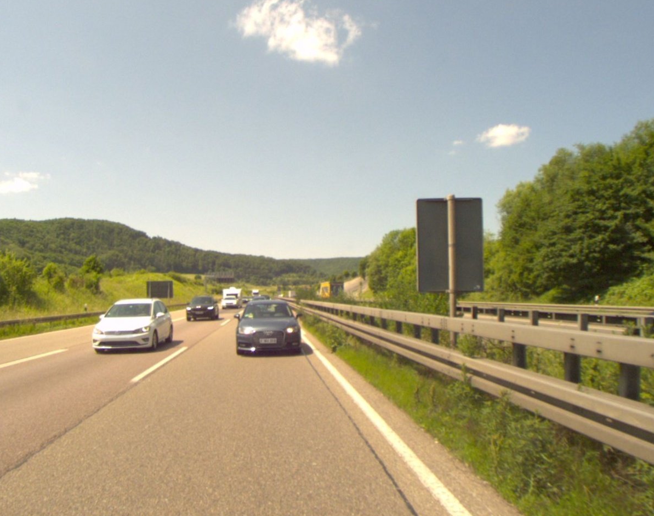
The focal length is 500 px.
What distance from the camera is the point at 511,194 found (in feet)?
224

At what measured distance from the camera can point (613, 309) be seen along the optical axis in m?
30.4

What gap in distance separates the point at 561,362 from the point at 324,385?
5.10 metres

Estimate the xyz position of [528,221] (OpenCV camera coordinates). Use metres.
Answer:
(20.42, -3.54, 56.07)

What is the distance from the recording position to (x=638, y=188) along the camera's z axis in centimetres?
3726

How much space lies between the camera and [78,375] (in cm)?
1019

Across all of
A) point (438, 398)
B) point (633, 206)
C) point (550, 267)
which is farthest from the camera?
point (550, 267)

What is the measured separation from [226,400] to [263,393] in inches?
29.6

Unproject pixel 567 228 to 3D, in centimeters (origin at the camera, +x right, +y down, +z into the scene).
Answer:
(1770, -195, 4091)

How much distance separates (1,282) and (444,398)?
106ft

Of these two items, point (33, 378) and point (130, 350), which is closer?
point (33, 378)

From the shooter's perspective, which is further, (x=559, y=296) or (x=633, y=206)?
(x=559, y=296)

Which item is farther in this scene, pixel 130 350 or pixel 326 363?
pixel 130 350

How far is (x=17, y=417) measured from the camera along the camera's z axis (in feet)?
21.6

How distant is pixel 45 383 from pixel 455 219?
29.9 feet

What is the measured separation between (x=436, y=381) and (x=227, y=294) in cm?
5997

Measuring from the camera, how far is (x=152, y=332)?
1377 centimetres

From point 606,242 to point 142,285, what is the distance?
58957mm

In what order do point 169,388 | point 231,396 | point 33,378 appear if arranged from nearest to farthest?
point 231,396 < point 169,388 < point 33,378

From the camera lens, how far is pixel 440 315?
1337 centimetres

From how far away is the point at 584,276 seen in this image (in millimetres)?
42458

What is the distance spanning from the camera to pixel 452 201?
11.0 metres

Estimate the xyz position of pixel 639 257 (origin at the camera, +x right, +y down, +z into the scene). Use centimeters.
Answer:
(2109, 23, 3777)
